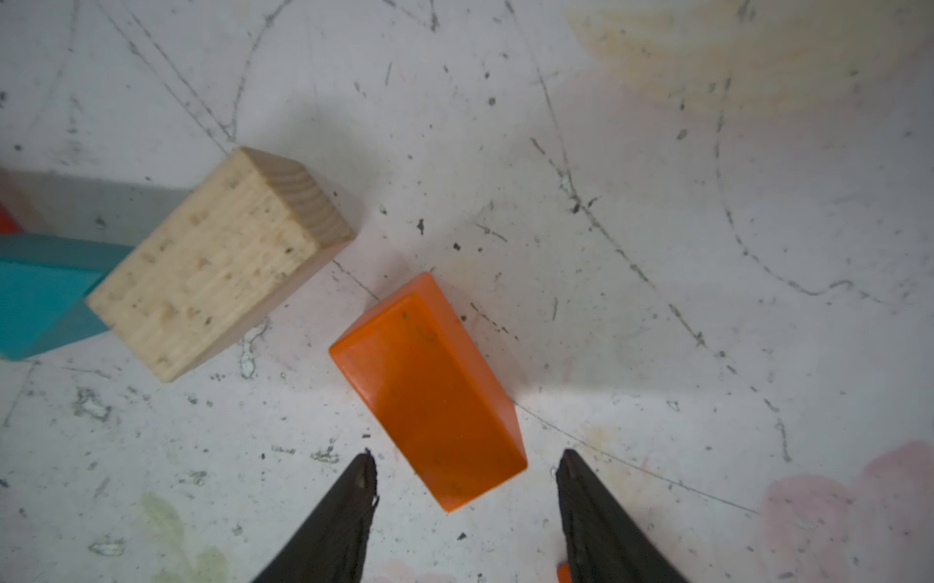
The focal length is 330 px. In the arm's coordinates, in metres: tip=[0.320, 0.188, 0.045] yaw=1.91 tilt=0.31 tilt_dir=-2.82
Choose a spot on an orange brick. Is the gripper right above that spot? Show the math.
Orange brick: pixel (429, 388)
Going straight down, the gripper lands at: (464, 472)
Error right in the image ≈ -0.009 m
Error up in the image ≈ 0.025 m
Image right, in the arm's axes = (cos(yaw), sin(yaw)) = (cos(1.91), sin(1.91)) = (-0.333, 0.943)
Image up, in the arm's axes = (-sin(yaw), cos(yaw)) = (-0.943, -0.333)
Move = error right × image right + error up × image up = -0.009 × (-0.333, 0.943) + 0.025 × (-0.943, -0.333) = (-0.021, -0.017) m
Target = tip + move = (0.320, 0.188) + (-0.021, -0.017) = (0.299, 0.171) m
Length of the move = √((-0.021)² + (-0.017)²) = 0.027 m
Lined up (within 0.02 m)? 0.027 ≥ 0.02, so no
